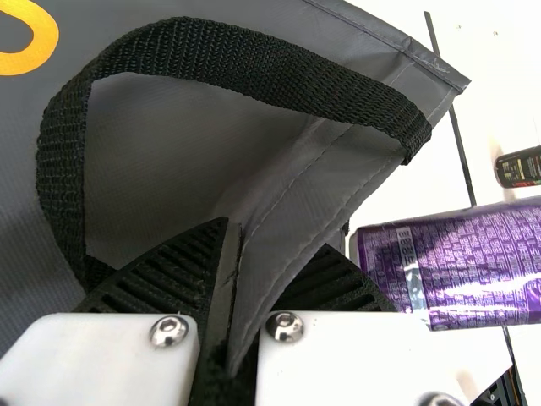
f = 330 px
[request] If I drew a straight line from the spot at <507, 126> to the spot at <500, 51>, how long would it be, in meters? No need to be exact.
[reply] 0.15 meters.
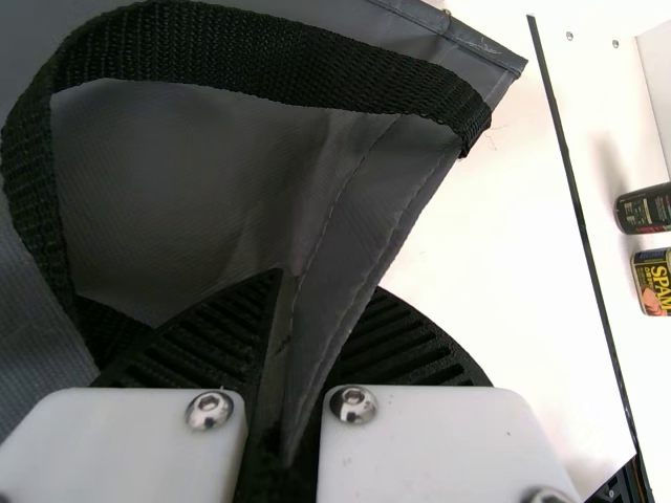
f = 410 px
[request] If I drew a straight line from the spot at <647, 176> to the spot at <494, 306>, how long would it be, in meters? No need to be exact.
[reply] 0.42 meters.
